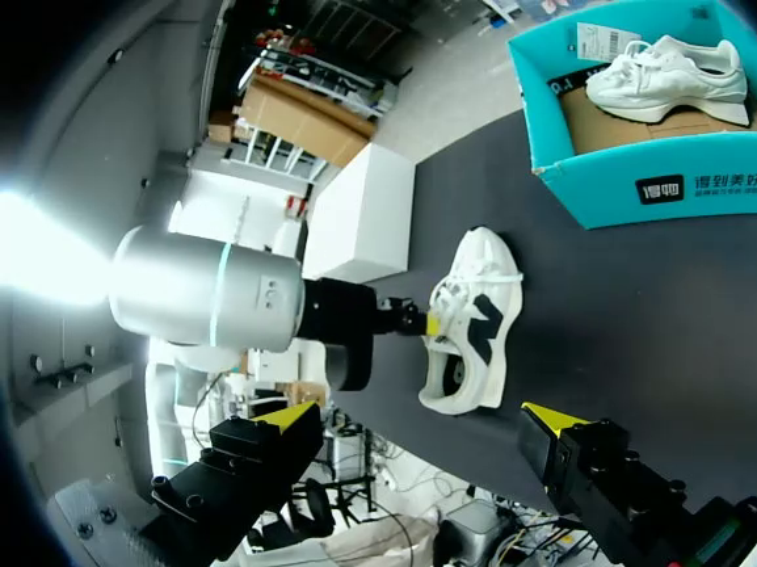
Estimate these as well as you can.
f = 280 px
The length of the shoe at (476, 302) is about 27 cm.
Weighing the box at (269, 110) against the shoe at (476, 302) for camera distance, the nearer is the shoe.
